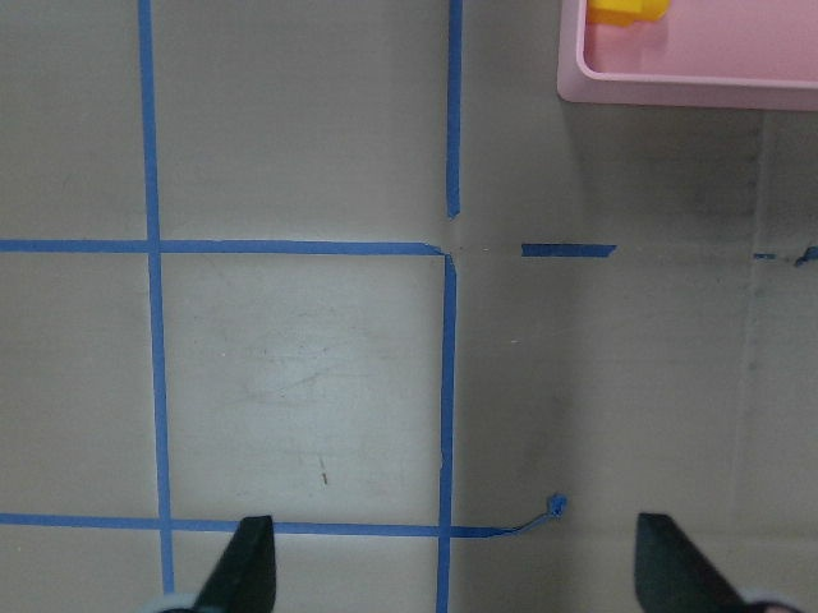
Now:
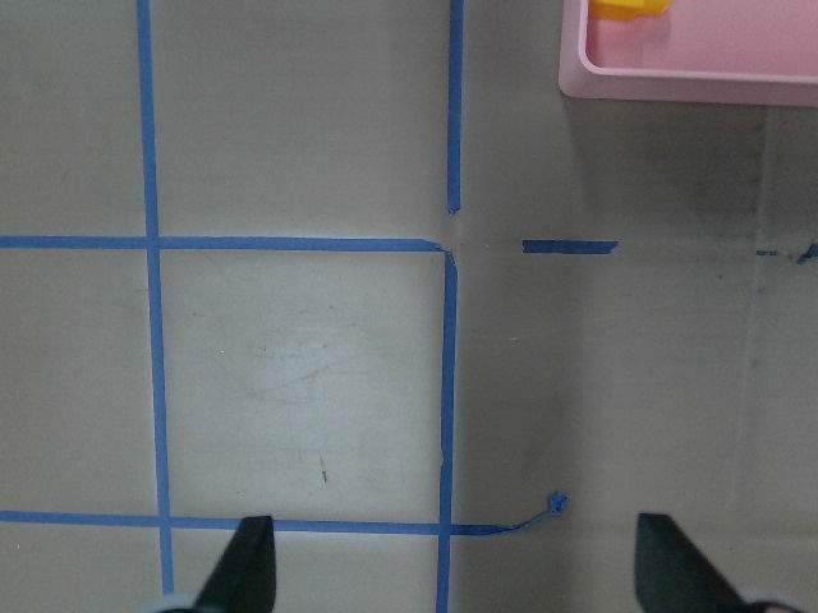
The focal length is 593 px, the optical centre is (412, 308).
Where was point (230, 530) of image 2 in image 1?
[230, 532]
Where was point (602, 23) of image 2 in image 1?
[600, 28]
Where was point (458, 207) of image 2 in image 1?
[457, 211]
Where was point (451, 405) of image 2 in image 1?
[451, 407]
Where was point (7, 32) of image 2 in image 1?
[9, 37]
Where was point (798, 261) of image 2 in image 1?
[795, 264]
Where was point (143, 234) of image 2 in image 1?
[144, 238]
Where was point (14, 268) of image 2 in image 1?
[16, 272]
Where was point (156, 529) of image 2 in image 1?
[156, 531]
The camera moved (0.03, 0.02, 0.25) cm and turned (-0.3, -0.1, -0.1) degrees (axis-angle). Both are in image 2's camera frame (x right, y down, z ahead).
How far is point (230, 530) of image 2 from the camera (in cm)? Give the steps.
Match in image 1: (230, 532)
Lens distortion: small
With the camera's turn undone = (230, 532) rotated by (0.3, 0.1, 0.1) degrees = (231, 528)
Parallax in y = 528 - 530 = -2 px, too small to triangulate
Depth: about 50.9 cm
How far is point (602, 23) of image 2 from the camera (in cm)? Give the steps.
Match in image 1: (600, 28)
Lens distortion: small
With the camera's turn undone = (600, 28) rotated by (0.3, 0.1, 0.1) degrees = (602, 24)
Parallax in y = 24 - 23 = 1 px, too small to triangulate
Depth: about 44.1 cm
